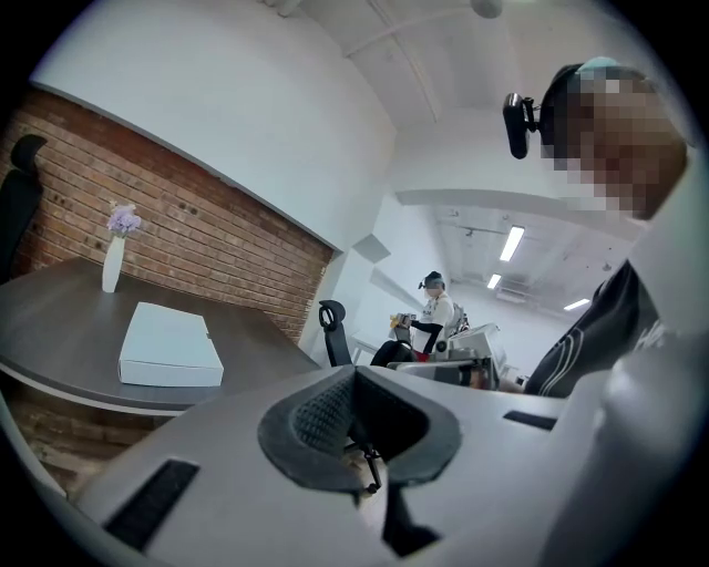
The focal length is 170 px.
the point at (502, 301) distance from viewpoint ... 181.7 inches.
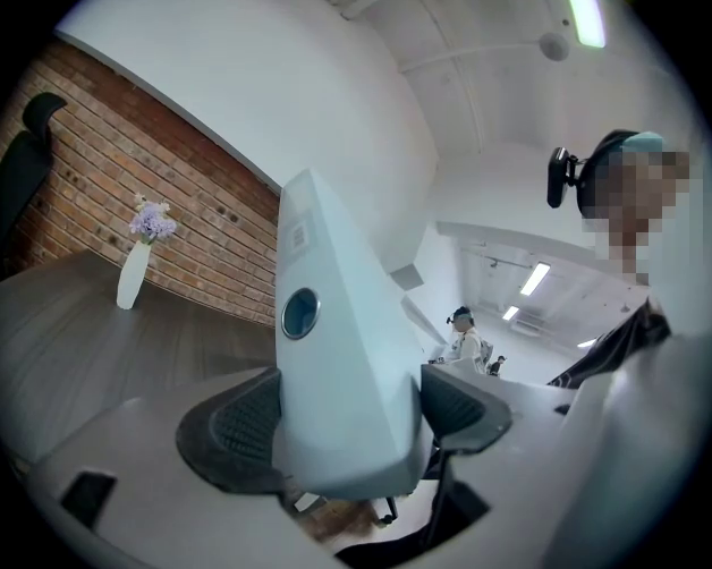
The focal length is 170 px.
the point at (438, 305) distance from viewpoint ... 111.5 inches.
